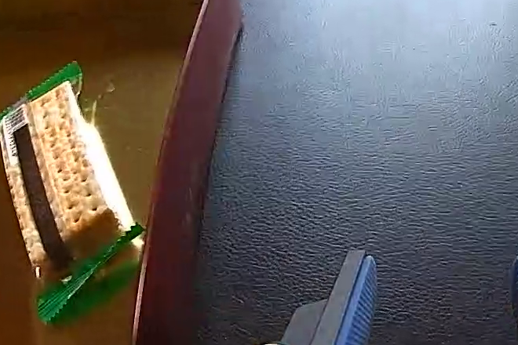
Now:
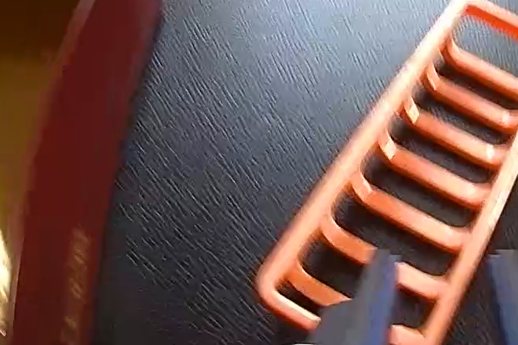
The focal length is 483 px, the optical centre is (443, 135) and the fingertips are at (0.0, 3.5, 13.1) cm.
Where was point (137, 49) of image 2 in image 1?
[226, 59]
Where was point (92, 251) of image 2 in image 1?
[194, 212]
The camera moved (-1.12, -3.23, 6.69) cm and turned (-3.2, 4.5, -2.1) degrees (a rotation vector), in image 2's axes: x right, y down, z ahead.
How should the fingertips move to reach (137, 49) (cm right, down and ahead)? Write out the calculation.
Same point in image 1: (226, 59)
Lens distortion: too large to triangulate
Estimated depth ≈ 15.3 cm
Right of the camera ≈ -11.5 cm
Down from the camera ≈ -3.2 cm
From the fingertips = (right, down, depth) - fingertips = (-11.5, -3.2, 15.3) - (0.0, 3.5, 13.1) = (-11.5, -6.7, 2.2) cm
Between the fingers? no
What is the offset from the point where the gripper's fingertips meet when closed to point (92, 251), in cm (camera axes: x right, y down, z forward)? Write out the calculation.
Same point in image 1: (194, 212)
Lens distortion: too large to triangulate
Estimated depth ≈ 11.5 cm
Right of the camera ≈ -10.6 cm
Down from the camera ≈ 3.5 cm
From the fingertips = (right, down, depth) - fingertips = (-10.6, 3.5, 11.5) - (0.0, 3.5, 13.1) = (-10.6, 0.0, -1.6) cm
Between the fingers? no
